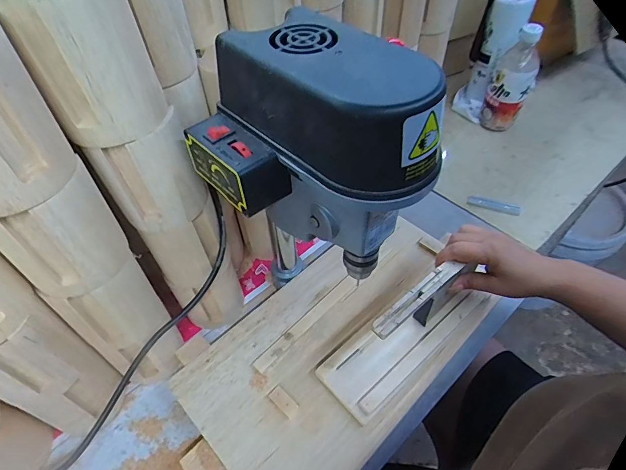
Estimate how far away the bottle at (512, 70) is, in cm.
71.7
